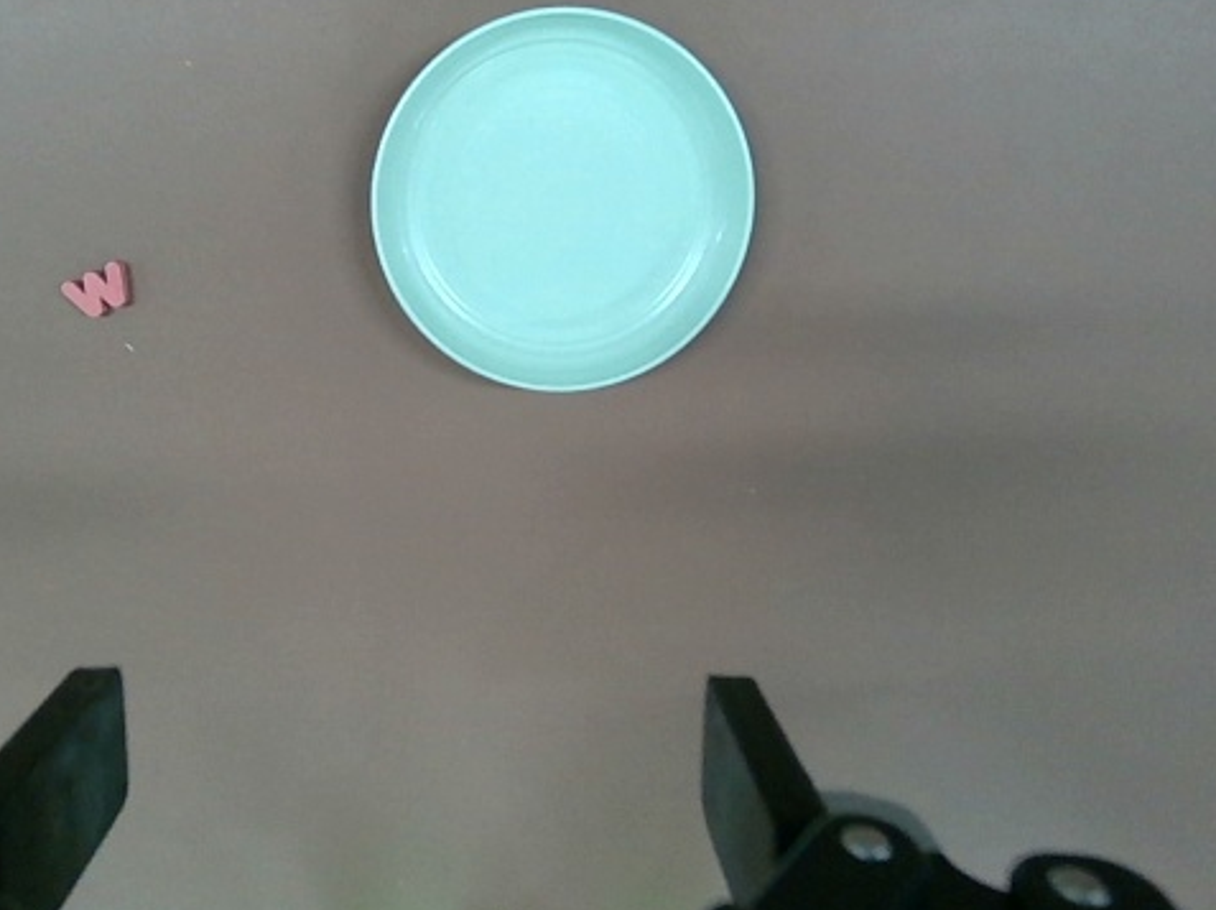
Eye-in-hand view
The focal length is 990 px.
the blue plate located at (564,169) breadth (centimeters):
20
